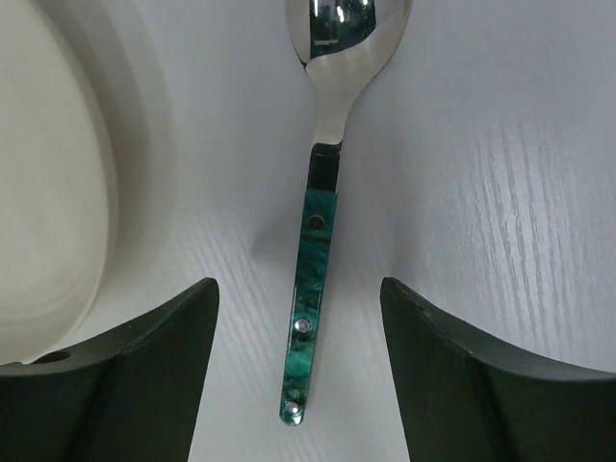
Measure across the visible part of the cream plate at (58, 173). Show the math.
True size ≈ 14.1 cm
Edges: (59, 32), (59, 341)
Size in the image = 341 - 32 = 309 px
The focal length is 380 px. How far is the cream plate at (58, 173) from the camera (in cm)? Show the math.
Distance from the camera = focal length * true size / size in the image = 380 * 14.1 / 309 = 17.3 cm
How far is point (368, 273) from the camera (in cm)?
15.6
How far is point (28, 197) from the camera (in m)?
0.175
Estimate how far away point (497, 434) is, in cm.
6.1
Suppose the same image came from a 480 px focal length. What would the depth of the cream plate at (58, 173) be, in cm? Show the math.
Distance from the camera = focal length * true size / size in the image = 480 * 14.1 / 309 = 21.9 cm
